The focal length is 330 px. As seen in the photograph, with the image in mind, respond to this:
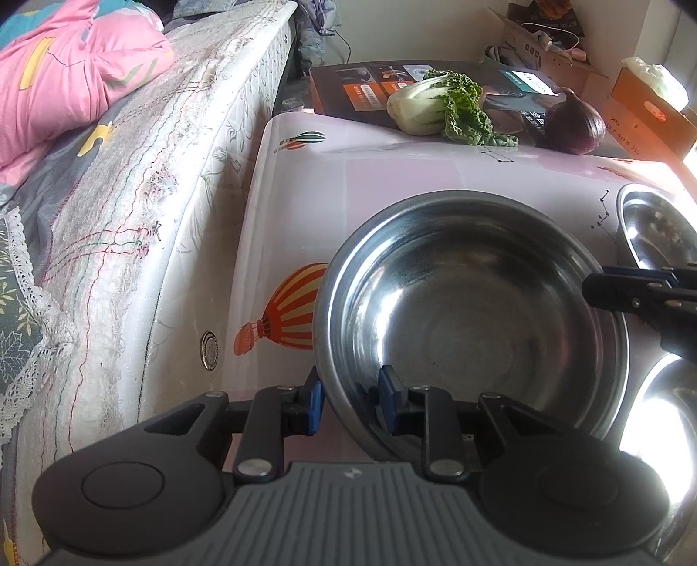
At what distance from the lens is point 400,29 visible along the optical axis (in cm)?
111.2

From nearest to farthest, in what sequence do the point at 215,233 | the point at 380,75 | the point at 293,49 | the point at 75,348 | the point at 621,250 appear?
the point at 75,348 → the point at 621,250 → the point at 215,233 → the point at 380,75 → the point at 293,49

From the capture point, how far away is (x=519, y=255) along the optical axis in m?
0.172

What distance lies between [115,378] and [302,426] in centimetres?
13.9

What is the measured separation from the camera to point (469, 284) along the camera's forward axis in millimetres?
178

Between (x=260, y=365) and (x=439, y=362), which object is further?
(x=260, y=365)

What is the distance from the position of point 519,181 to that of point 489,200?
0.438 feet

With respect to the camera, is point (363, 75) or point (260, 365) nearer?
point (260, 365)

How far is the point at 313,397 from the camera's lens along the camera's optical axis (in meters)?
0.106

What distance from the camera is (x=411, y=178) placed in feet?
0.867

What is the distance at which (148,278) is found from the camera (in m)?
0.207

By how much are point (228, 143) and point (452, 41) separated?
141.0 cm

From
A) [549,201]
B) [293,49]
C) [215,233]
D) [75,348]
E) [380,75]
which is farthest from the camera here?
[293,49]

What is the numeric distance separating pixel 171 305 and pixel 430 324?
224 millimetres

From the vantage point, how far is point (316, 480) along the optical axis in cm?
5.7

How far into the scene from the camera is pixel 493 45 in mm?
1117

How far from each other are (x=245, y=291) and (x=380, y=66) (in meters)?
0.510

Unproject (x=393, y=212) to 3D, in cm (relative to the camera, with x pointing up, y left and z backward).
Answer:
(4.3, -2.1, -16.2)

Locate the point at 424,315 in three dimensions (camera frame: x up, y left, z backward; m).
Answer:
(-0.010, -0.039, -0.171)

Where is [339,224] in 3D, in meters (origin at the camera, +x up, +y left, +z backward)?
(0.055, 0.009, -0.242)

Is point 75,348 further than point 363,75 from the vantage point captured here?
No

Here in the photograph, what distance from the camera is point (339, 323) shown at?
0.142 metres

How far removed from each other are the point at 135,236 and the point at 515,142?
41.7 centimetres
